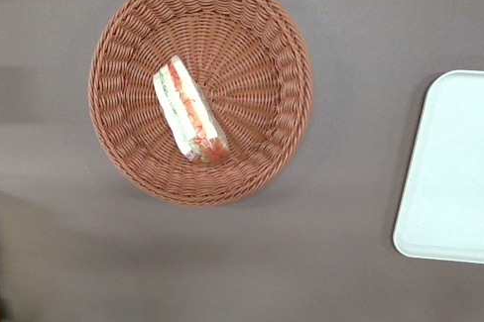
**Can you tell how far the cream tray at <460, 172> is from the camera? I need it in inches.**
It's roughly 21.3 inches from the lens.

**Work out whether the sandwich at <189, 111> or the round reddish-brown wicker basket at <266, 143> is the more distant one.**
The round reddish-brown wicker basket sits farther back.

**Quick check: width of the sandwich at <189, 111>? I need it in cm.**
Best guess: 5.4 centimetres.

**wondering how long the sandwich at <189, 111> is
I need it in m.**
close to 0.146 metres

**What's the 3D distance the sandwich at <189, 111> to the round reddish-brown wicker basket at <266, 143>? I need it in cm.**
Straight line: 13.7 centimetres.

